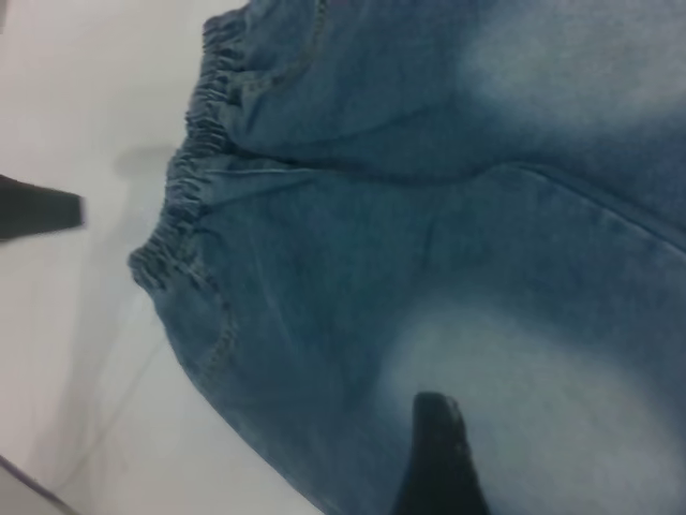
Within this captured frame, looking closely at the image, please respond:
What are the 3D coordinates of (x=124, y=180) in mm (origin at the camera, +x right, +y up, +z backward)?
(-154, 60, -475)

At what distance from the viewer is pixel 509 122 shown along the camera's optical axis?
1.180 feet

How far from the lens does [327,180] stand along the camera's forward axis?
15.34 inches

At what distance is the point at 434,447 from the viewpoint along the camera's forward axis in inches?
3.99

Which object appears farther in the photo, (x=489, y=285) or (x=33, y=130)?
(x=33, y=130)

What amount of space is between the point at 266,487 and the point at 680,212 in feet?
0.89

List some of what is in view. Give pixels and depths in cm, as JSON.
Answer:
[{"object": "waistband", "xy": [187, 182], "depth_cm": 40.3}]

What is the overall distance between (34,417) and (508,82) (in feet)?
1.35

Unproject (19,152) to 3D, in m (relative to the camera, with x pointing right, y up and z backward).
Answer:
(-0.255, 0.089, -0.530)

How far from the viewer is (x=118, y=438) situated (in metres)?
0.45

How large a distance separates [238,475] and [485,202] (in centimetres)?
22.1

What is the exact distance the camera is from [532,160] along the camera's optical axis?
0.35 meters

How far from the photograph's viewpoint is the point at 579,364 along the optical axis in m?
0.33

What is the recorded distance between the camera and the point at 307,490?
0.38 meters

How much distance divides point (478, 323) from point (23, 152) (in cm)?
39.2

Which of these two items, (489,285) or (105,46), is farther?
(105,46)

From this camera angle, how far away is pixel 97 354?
0.47 meters
